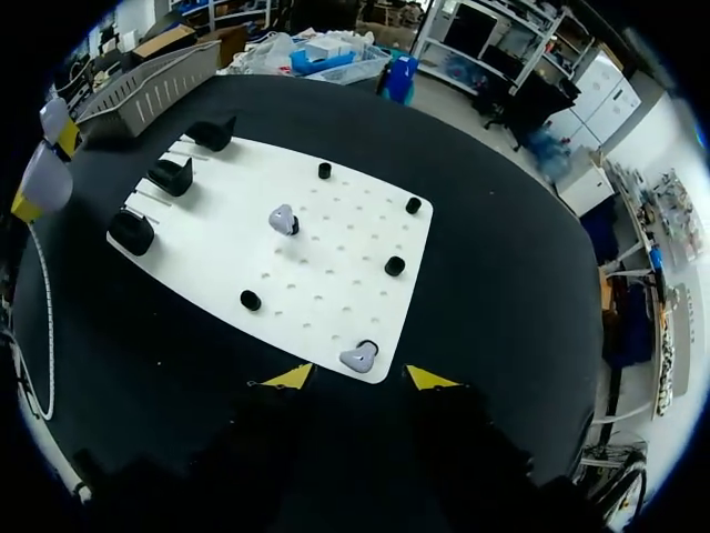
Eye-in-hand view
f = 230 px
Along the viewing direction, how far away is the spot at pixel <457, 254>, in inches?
Approximately 7.7 in.
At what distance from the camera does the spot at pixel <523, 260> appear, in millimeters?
Approximately 214 mm.
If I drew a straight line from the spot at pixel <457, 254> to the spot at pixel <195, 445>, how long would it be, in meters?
Approximately 0.267 m.
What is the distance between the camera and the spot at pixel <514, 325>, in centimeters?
Approximately 18.4 cm.
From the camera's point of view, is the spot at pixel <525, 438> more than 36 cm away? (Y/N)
N.
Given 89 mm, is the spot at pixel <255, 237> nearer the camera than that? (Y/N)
N.
